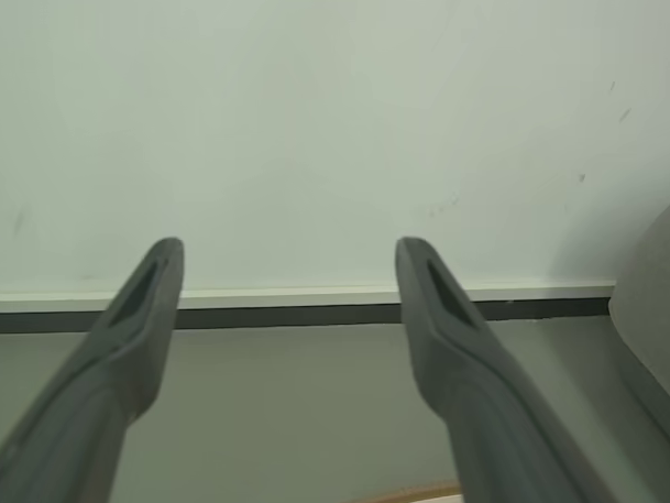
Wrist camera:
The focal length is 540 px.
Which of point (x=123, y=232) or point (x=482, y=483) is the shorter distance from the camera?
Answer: point (x=482, y=483)
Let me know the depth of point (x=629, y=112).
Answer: 71.5 cm
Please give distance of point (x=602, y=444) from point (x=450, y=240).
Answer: 32.1 cm
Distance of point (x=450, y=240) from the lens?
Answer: 77.2 cm
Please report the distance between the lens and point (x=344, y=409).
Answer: 70.0 cm
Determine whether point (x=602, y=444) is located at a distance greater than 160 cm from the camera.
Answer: no
